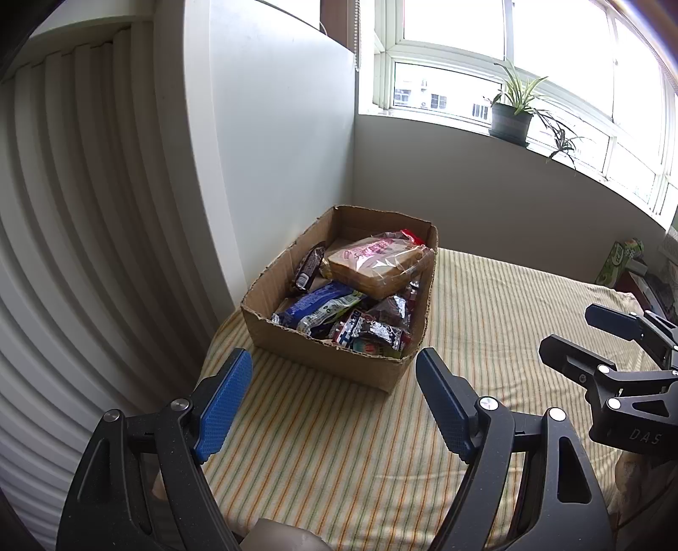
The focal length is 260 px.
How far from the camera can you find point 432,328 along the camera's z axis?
29.3 cm

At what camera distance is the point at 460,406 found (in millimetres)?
70

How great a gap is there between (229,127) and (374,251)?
0.692 ft

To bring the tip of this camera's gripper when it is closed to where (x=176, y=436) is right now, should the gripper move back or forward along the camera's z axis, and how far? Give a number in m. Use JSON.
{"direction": "back", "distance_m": 0.076}

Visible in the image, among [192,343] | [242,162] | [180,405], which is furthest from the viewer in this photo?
[192,343]

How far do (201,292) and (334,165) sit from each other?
451 millimetres

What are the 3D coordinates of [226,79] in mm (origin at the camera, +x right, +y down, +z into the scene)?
(-104, -195, 179)

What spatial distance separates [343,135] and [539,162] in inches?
24.28

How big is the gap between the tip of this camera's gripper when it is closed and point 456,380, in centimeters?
6.5

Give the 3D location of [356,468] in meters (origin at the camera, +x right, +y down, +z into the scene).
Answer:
(0.018, 0.152, 0.173)

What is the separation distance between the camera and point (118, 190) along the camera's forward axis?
0.204 metres

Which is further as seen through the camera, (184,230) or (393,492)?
(184,230)

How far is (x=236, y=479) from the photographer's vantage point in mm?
158

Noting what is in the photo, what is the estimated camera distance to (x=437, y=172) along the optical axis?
705 millimetres

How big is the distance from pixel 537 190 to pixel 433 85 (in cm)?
92.4

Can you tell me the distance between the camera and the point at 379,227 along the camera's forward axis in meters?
0.402

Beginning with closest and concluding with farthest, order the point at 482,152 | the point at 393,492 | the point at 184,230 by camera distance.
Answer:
1. the point at 393,492
2. the point at 184,230
3. the point at 482,152

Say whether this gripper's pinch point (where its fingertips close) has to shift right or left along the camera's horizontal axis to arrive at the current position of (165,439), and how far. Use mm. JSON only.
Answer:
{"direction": "left", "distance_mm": 48}

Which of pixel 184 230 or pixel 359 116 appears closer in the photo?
pixel 184 230

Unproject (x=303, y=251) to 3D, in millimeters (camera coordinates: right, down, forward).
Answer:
(-40, -39, 338)

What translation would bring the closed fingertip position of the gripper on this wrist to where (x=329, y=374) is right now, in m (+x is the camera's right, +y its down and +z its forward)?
(-0.004, 0.057, 0.113)

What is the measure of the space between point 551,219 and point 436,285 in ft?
2.315

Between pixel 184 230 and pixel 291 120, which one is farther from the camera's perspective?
pixel 291 120

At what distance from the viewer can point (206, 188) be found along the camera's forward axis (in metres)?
0.200

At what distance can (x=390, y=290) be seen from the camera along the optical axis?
0.908 ft

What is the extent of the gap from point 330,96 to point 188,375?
616mm

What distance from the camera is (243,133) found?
0.237m
